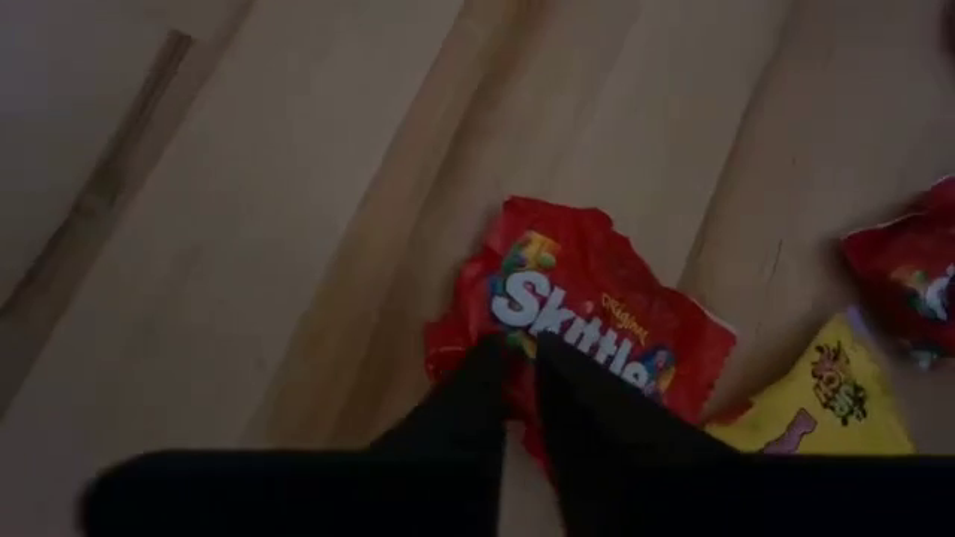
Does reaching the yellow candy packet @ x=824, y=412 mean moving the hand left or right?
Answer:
right
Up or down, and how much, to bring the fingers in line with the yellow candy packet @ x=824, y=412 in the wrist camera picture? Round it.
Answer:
down by 3 centimeters
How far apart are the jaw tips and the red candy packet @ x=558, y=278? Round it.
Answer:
approx. 2 centimeters
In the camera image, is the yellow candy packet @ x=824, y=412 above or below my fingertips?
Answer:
below
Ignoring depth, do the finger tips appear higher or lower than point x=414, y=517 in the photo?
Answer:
higher
